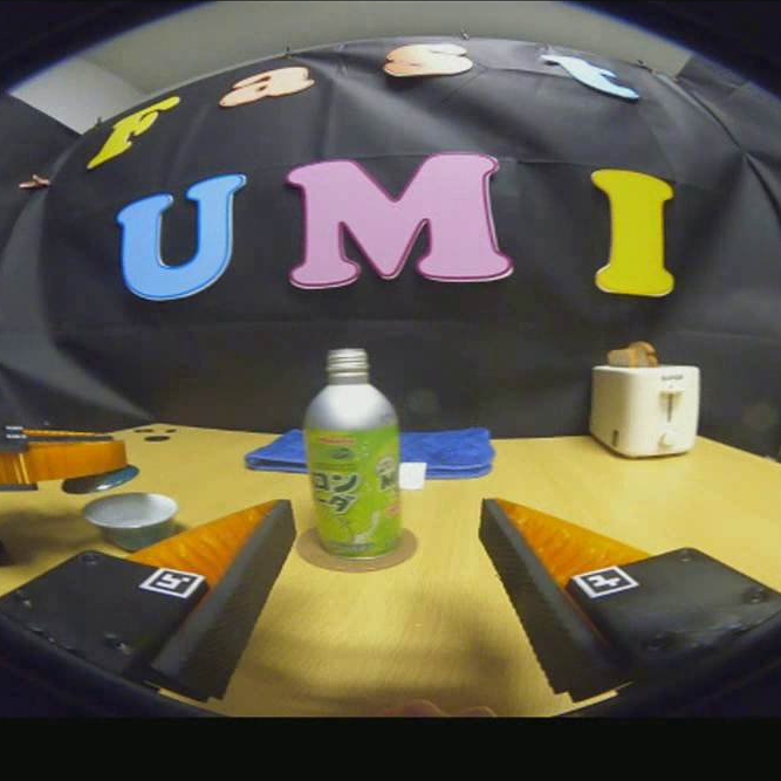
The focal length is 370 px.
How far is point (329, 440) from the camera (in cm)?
22.5
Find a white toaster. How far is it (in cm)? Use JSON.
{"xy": [643, 419], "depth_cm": 39.3}
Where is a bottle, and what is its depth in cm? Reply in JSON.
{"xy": [351, 427], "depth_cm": 22.3}
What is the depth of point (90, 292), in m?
0.577
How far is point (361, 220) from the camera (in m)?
0.546
